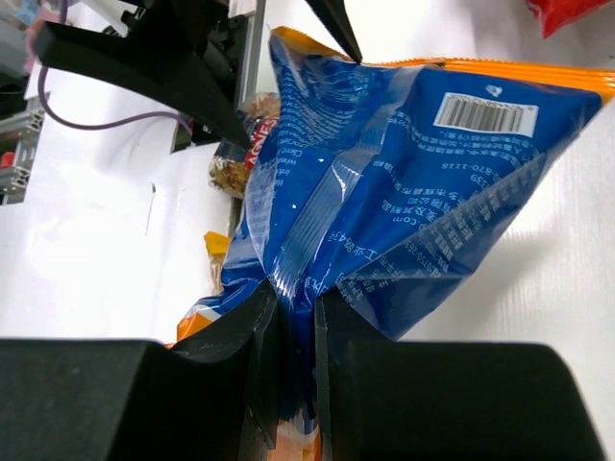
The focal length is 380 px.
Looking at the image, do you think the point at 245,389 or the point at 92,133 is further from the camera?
the point at 92,133

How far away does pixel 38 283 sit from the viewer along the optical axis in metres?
0.63

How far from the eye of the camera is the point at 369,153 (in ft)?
0.46

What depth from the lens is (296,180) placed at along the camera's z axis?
0.452ft

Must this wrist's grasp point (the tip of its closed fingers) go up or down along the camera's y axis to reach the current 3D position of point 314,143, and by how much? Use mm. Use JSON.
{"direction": "up", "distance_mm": 52}

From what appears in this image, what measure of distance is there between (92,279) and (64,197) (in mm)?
191

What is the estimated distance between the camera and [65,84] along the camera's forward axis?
2.468ft

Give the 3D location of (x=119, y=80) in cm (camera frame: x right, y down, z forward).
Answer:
(-10.9, -8.2, 20.6)

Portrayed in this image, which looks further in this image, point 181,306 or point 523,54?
point 181,306

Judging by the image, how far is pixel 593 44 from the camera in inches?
13.56

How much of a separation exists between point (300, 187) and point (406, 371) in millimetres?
107

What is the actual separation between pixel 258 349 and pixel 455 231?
8.9 cm

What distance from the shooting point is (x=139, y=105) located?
0.62 m

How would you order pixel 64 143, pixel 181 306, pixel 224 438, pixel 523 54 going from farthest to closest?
pixel 64 143 → pixel 181 306 → pixel 523 54 → pixel 224 438

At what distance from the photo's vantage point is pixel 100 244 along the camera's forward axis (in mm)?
581

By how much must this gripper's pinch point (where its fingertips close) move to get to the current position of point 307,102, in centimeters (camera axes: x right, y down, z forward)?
(0.2, -7.5, 1.9)

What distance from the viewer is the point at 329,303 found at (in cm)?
10.3

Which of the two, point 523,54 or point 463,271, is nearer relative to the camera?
point 463,271

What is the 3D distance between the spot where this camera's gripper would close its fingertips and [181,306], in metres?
0.38

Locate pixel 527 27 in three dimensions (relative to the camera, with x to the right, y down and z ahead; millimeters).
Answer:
(212, -202, 375)

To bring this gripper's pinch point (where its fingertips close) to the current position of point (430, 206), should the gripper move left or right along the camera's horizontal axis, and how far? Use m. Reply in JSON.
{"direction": "right", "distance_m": 0.046}

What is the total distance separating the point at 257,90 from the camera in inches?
20.22

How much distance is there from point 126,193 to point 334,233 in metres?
0.55

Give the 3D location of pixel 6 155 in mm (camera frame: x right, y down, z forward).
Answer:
(-675, -158, 812)

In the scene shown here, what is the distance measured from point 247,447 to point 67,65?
0.665 ft

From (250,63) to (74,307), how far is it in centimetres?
45.2

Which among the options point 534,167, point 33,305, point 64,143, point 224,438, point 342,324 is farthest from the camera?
point 64,143
